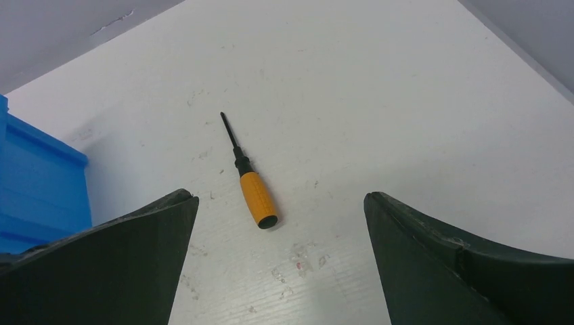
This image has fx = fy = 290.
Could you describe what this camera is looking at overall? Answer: A screwdriver with an orange and black handle lies on a pale, slightly marked work surface. Two dark gripper fingers reach in from the lower corners, and part of a blue container shows at the left edge.
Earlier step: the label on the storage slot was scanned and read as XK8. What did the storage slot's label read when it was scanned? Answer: It read XK8.
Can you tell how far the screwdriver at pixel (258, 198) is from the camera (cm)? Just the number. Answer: 26.4
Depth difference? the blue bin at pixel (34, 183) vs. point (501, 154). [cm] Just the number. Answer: 5.8
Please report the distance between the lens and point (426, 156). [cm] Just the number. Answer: 25.3
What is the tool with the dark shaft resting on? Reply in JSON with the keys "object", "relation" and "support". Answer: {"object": "screwdriver", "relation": "on", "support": "pale flat surface"}
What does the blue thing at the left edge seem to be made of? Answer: It looks like it is made of plastic.
